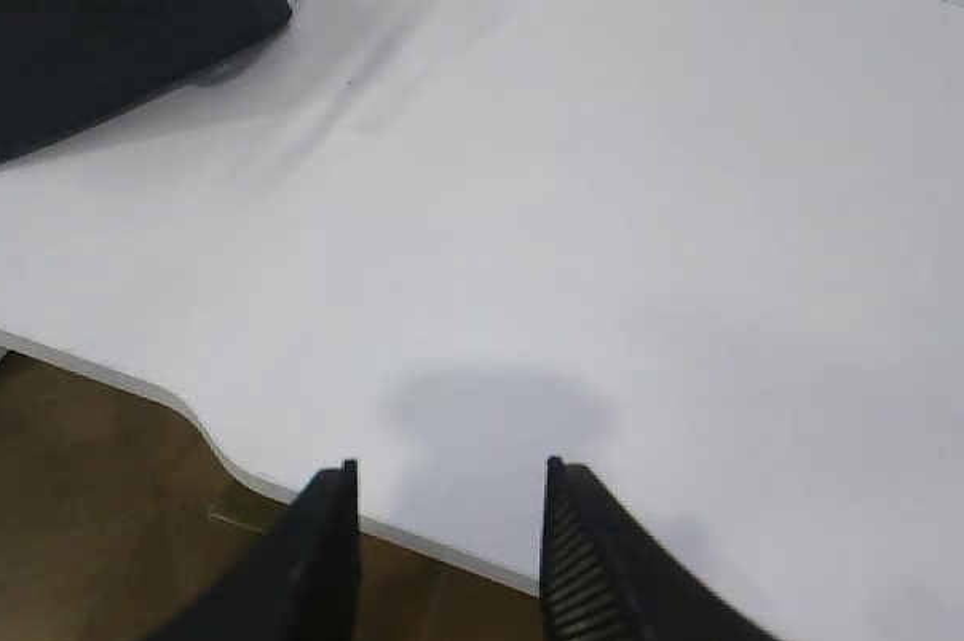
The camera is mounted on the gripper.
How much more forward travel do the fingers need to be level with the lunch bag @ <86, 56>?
about 0.364 m
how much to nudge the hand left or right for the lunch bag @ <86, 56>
left 0.190 m
